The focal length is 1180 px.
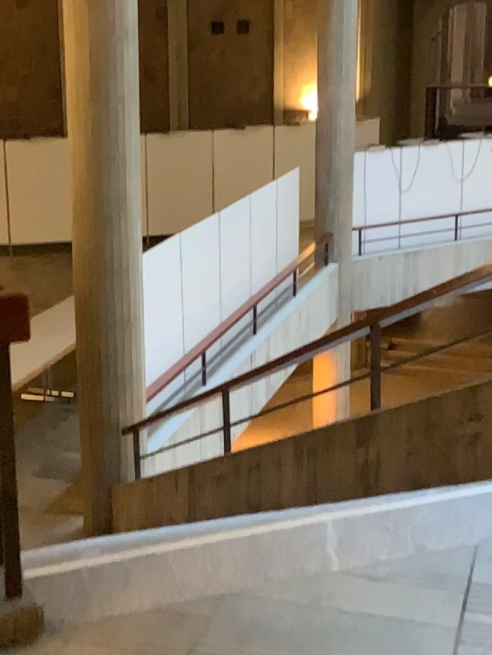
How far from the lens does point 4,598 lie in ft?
9.71

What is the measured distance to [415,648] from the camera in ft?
9.68

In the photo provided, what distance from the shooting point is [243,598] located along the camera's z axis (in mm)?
3199

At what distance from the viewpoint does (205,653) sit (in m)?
2.93

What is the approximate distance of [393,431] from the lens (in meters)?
4.98

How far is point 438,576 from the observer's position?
3.32 metres
